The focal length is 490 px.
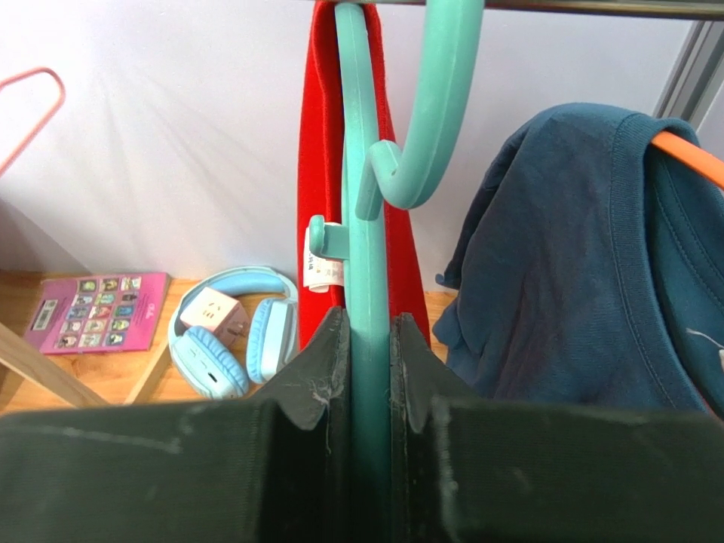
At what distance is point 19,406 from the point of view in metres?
0.669

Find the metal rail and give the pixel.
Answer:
[637, 9]

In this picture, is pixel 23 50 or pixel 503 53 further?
pixel 23 50

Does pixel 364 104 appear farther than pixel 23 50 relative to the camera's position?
No

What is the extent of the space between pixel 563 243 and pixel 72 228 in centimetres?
69.5

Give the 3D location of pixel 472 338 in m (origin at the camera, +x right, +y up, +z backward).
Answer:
(0.088, -0.053, -0.383)

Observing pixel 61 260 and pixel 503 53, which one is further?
pixel 61 260

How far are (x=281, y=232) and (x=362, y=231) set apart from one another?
0.539 m

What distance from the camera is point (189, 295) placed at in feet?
2.269

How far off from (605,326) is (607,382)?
29 mm

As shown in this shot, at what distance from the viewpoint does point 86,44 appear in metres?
0.467

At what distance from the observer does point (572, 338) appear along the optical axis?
24.6cm

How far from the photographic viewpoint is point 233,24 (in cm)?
43.2

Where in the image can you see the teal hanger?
(363, 226)

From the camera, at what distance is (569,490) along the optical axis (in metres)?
0.030

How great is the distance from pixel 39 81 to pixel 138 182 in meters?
0.145

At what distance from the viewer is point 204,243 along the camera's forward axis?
699mm

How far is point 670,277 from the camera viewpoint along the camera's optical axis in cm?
19.6

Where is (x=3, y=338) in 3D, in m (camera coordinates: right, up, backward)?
(-0.320, -0.060, -0.441)
